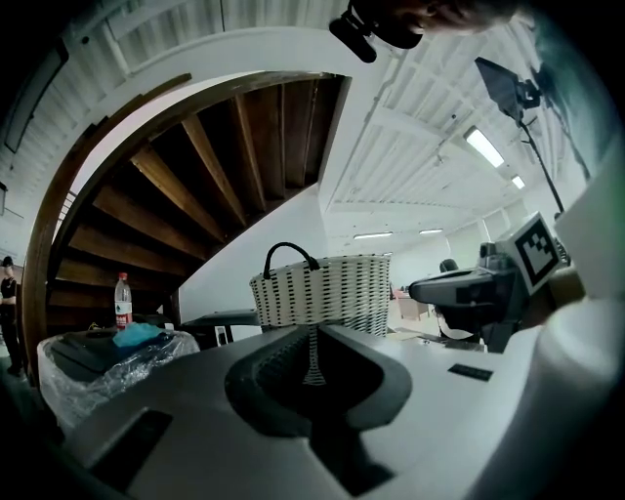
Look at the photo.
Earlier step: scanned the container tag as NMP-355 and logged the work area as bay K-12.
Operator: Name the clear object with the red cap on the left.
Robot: It is a plastic bottle with a red and white label.
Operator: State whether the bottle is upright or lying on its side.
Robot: Upright
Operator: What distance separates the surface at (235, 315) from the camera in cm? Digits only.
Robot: 94.5
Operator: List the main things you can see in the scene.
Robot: Staircase, basket, bottle, plastic wrap, ceiling lights
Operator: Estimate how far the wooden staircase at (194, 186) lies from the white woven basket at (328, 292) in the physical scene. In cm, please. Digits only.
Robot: 109.1
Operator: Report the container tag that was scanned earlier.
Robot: NMP-355
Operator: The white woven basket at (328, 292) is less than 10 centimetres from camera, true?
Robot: no
